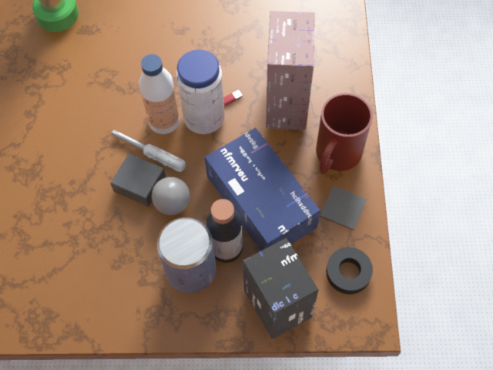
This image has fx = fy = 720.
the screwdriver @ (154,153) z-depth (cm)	111.7
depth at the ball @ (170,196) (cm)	104.4
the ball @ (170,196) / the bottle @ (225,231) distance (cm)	12.6
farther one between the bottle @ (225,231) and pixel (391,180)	pixel (391,180)
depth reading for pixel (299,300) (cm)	89.7
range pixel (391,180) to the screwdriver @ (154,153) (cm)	86.9
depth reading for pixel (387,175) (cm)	182.5
